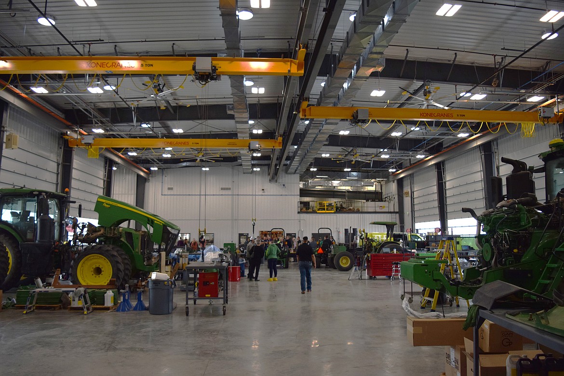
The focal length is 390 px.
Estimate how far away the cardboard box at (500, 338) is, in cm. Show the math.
Opposite edges: (479, 329), (522, 349)
Physical span ≈ 36.3 cm
Apparent span = √((522 - 479)² + (349 - 329)²) = 47 px
Distance from the camera = focal length · physical span / apparent span = 390 · 36.3 / 47 = 301.2 cm
